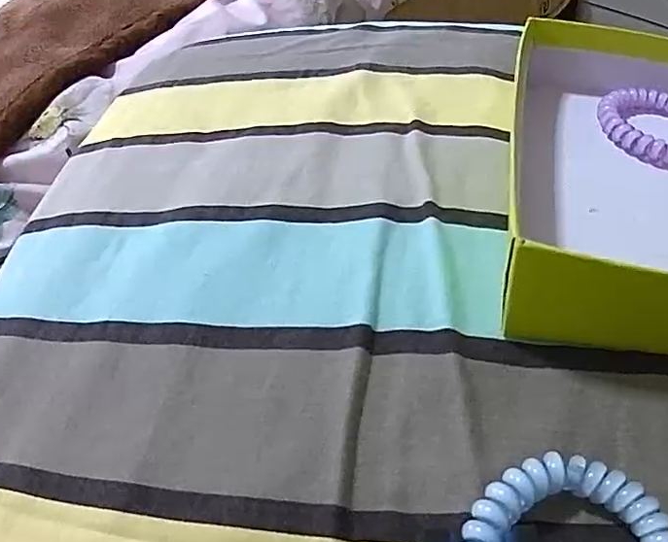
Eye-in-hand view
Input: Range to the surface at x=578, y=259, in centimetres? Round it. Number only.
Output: 13
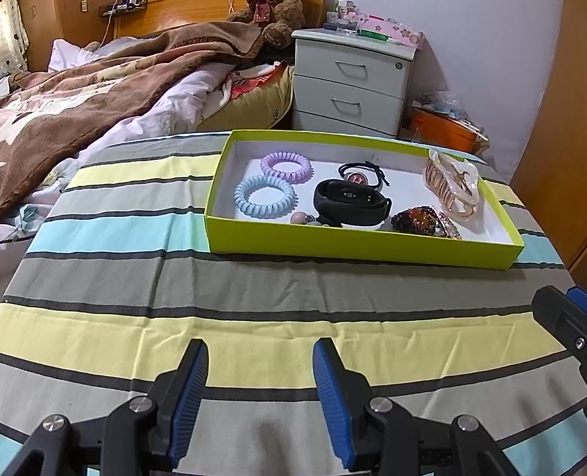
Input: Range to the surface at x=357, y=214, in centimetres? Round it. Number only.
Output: 23
